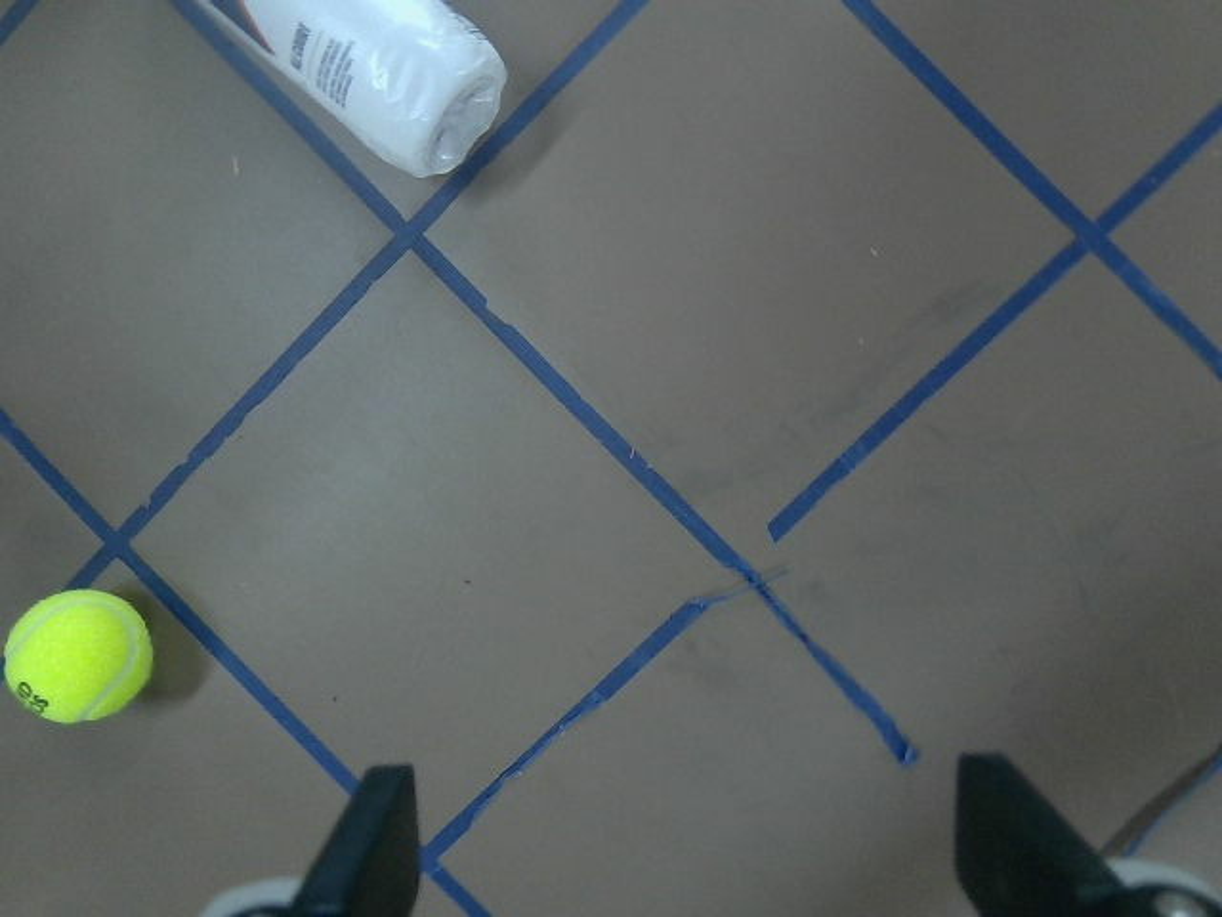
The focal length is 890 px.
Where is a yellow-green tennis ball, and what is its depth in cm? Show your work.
Location: (77, 658)
Opposite edges: (79, 591), (79, 723)
Size in pixels = 723 - 591 = 132 px
Real size ≈ 6.6 cm
Depth = focal length × real size / size in pixels = 890 × 6.6 / 132 = 44.5 cm
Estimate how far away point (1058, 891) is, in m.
0.112
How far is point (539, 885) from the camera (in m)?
0.484
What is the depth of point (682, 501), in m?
0.462
